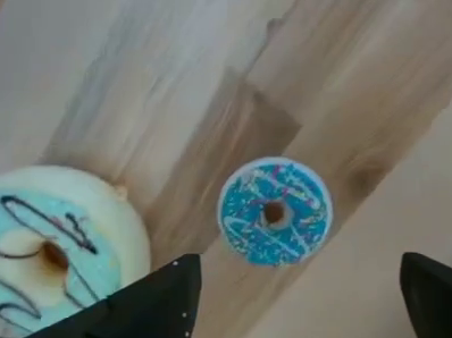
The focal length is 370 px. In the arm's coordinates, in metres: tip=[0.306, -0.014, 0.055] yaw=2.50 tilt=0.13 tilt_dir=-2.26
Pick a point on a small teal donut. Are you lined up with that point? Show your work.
Small teal donut: pixel (273, 213)
Where the gripper would land: (294, 230)
Gap right in the image ≈ -0.009 m
Gap up in the image ≈ 0.007 m
Image right, in the arm's axes = (cos(yaw), sin(yaw)) = (cos(2.50), sin(2.50)) = (-0.801, 0.598)
Image up, in the arm's axes = (-sin(yaw), cos(yaw)) = (-0.598, -0.801)
Move = gap right × image right + gap up × image up = -0.009 × (-0.801, 0.598) + 0.007 × (-0.598, -0.801) = (0.003, -0.011) m
Goal = tip + move = (0.306, -0.014) + (0.003, -0.011) = (0.309, -0.025) m
Length of the move = √(0.003² + (-0.011)²) = 0.011 m
Lined up (within 0.02 m)? 0.011 < 0.02, so yes
